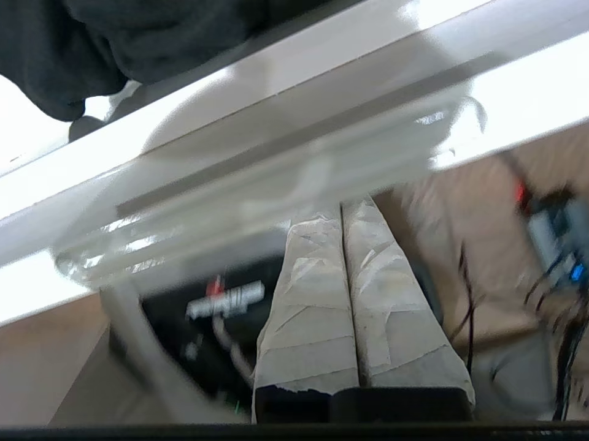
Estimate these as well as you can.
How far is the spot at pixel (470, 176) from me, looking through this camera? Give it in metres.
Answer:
0.742 m.
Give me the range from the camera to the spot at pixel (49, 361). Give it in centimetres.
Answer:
107.3 cm.
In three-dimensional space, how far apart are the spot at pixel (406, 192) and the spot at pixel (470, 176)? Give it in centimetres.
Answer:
12.1 cm.
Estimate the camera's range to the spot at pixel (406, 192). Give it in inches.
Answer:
30.7 in.
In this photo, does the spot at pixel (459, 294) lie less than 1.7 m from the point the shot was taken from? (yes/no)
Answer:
Yes.
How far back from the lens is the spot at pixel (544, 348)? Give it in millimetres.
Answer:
894 mm.
